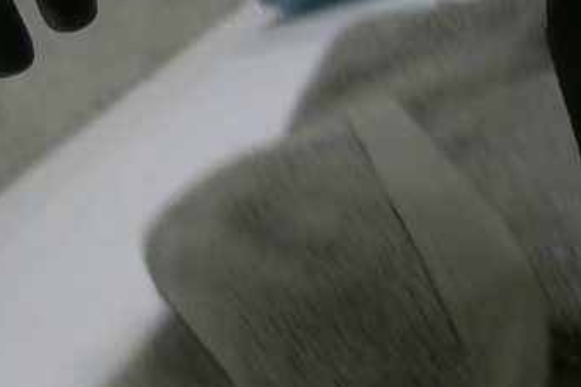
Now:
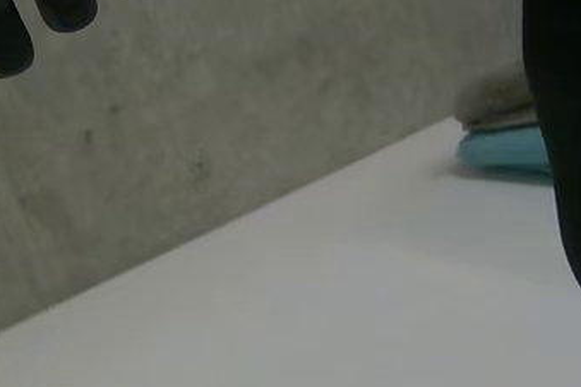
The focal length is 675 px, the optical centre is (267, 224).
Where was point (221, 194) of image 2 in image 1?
[25, 128]
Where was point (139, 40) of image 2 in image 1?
out of view
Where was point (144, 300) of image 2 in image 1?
out of view
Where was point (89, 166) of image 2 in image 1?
out of view
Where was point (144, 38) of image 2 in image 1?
out of view
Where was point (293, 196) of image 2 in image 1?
[112, 109]
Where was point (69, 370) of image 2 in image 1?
out of view
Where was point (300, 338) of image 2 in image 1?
[91, 243]
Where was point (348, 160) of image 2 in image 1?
[169, 56]
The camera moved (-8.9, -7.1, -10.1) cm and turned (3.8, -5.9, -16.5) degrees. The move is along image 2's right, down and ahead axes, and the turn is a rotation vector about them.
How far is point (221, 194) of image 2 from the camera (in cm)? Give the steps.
In image 1: (25, 128)
Lens distortion: small
With the camera's turn undone = (25, 128) rotated by (-3.8, 5.9, 16.5) degrees = (131, 122)
Parallax in x = 131 - 221 = -90 px
Pixels from centre = 131 - 267 = -136 px
Depth = (focal length · move right - pixels from centre · move ahead) / parallax = (675 · (-8.9) - (-136) · (-10.1)) / (-90) = (-6007.5 - 1373.6) / (-90) = -7381.1 / (-90) = 82.0 cm
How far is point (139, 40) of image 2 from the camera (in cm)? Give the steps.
In image 1: out of view, so can't triangulate
Estimated depth ≈ 72.1 cm
